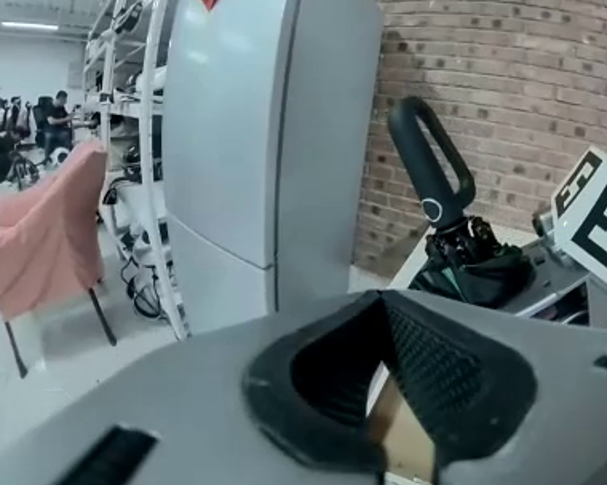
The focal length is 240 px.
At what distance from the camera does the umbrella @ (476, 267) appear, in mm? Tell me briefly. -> Depth: 157 millimeters.
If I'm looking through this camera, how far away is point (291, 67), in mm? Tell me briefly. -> Roughly 425 millimeters.
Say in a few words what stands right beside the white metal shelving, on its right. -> a tall grey fridge
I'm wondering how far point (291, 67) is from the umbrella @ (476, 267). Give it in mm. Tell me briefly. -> 496 millimeters
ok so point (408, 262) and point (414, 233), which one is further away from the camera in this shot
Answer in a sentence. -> Point (414, 233) lies farther out.
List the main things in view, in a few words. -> fridge, pink chair, umbrella, shelves, brick wall, people
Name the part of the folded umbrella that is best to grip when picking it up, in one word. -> handle
